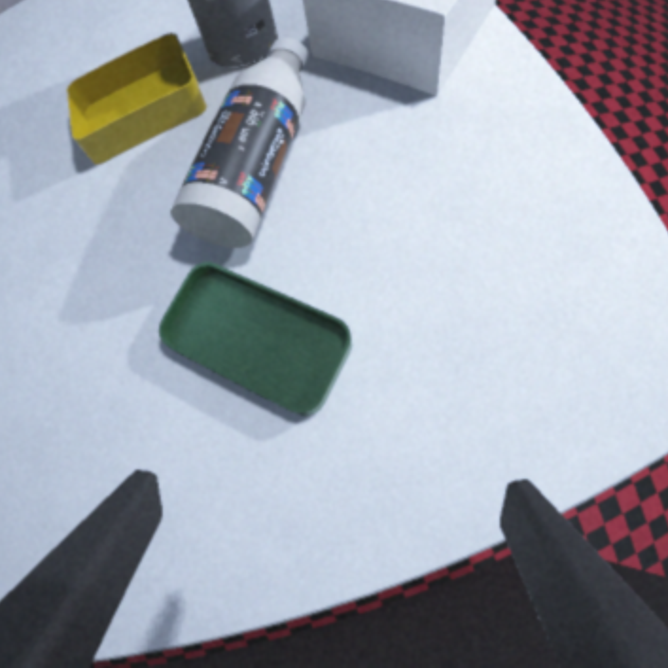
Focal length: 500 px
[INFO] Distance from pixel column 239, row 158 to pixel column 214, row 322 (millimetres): 107 mm
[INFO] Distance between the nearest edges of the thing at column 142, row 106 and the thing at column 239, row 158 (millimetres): 36 mm
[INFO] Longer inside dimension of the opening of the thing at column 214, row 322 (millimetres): 114 mm
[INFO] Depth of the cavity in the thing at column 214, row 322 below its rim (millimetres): 12 mm
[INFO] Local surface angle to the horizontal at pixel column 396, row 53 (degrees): 90°
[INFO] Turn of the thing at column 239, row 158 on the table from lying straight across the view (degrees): 75°
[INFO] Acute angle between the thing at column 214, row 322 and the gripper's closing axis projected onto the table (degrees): 25°
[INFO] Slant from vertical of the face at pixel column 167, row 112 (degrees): 0°
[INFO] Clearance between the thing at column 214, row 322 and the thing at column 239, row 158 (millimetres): 19 mm
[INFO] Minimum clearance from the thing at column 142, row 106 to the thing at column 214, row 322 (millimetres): 144 mm
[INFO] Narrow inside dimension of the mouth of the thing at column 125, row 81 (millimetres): 81 mm
